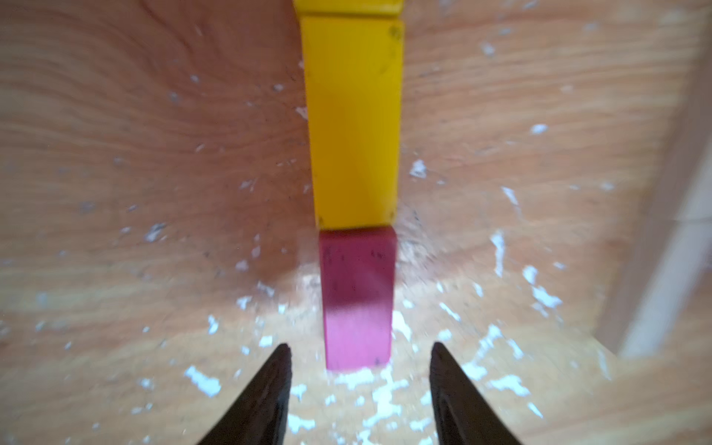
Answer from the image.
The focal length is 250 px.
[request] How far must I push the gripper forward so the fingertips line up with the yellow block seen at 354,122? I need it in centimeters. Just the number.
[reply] 2.1
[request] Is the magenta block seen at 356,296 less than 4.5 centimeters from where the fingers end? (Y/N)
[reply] Y
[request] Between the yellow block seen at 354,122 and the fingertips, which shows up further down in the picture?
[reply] the fingertips
